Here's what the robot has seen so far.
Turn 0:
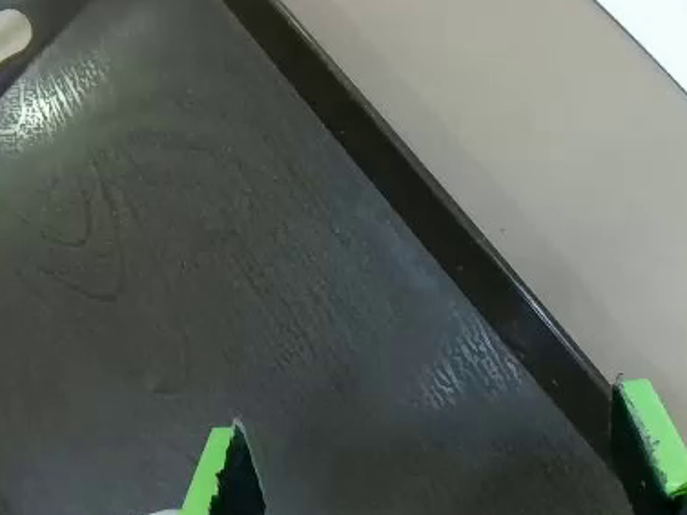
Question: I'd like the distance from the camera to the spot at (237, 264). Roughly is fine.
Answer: 26cm

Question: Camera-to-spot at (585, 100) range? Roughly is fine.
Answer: 23cm

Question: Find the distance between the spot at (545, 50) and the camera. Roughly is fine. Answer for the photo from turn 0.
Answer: 24cm

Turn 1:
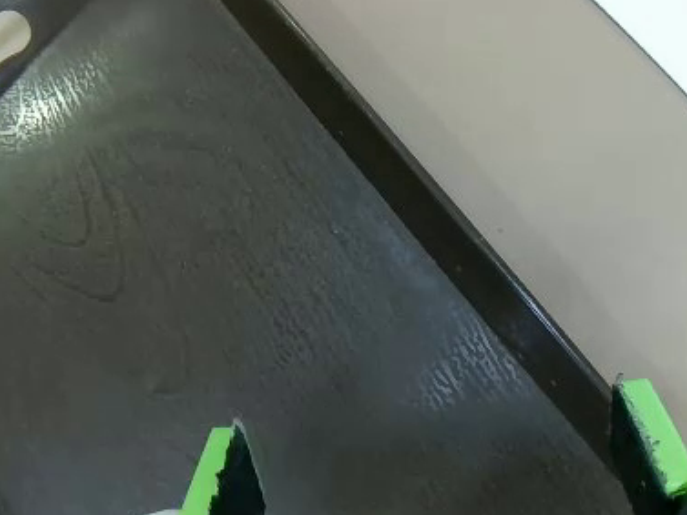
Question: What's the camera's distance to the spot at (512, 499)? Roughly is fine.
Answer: 23cm

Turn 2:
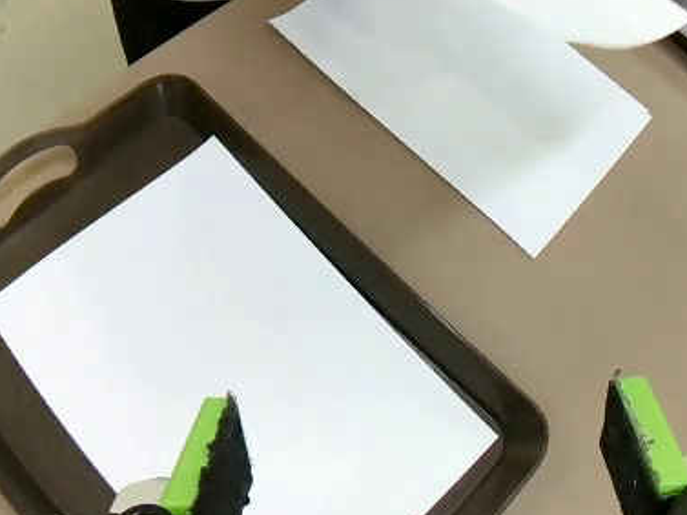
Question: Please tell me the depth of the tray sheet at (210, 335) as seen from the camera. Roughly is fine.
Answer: 43cm

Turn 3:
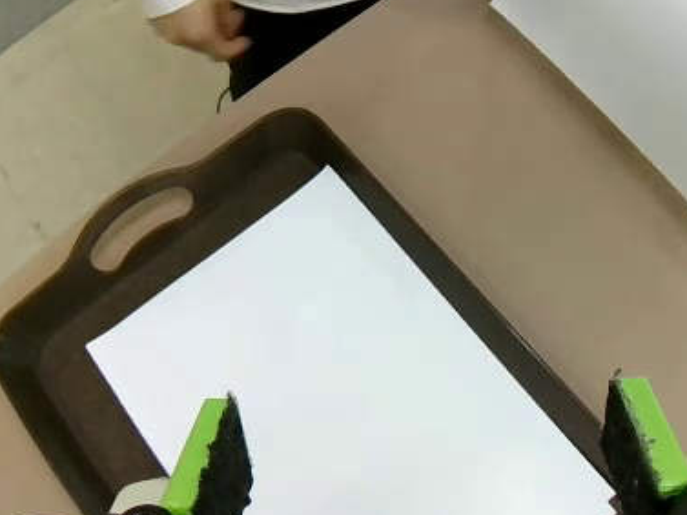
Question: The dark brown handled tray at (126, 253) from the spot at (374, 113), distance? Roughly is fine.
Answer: 21cm

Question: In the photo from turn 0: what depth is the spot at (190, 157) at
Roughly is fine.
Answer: 26cm

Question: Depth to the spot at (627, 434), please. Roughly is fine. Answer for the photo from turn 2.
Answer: 12cm

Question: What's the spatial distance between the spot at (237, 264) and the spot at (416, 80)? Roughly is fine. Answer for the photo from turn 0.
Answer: 10cm

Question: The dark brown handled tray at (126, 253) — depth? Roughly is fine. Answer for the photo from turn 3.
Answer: 44cm

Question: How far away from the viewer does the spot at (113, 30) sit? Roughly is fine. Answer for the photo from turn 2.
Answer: 153cm

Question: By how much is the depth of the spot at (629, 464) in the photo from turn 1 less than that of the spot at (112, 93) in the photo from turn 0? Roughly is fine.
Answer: 16cm

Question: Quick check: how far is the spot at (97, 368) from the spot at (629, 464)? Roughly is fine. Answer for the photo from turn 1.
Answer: 22cm

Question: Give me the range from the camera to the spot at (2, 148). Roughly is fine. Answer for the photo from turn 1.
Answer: 29cm

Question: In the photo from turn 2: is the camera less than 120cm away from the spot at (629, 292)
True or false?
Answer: true

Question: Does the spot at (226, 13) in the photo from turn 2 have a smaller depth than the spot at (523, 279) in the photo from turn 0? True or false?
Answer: false

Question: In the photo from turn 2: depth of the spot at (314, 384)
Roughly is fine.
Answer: 43cm

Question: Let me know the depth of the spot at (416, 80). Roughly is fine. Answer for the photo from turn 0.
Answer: 25cm

